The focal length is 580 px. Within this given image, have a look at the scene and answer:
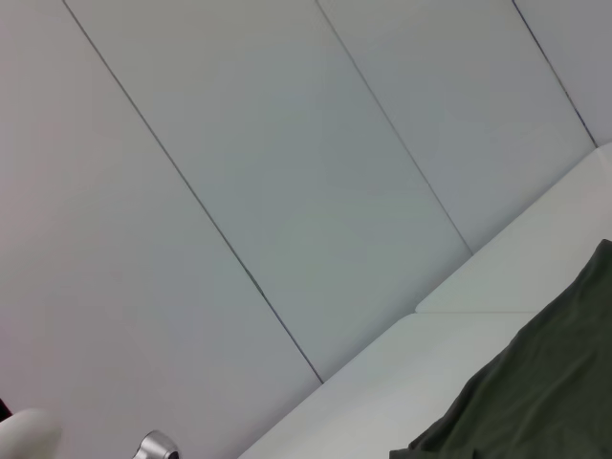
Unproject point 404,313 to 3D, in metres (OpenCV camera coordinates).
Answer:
(0.169, 0.147, 1.048)

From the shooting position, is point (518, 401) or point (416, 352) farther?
point (416, 352)

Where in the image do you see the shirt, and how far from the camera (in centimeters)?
[544, 382], 57.8 centimeters

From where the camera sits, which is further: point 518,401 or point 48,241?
point 48,241

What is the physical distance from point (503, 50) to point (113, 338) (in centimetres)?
91.3

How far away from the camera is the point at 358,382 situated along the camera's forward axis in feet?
2.888

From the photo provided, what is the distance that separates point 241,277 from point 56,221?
0.293 m

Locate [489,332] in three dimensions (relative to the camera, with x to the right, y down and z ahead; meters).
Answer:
(0.231, 0.131, 0.759)

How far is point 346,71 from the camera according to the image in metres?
1.067

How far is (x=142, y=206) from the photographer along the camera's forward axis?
0.920 meters

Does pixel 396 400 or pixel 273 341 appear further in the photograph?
pixel 273 341

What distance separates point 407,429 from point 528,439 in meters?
0.173

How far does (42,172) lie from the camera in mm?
876

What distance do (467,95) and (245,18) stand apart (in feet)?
1.491

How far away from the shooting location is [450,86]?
1.137 metres

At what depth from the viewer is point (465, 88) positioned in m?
1.147

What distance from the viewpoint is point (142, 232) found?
3.003 ft

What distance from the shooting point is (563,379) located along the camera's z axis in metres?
0.560
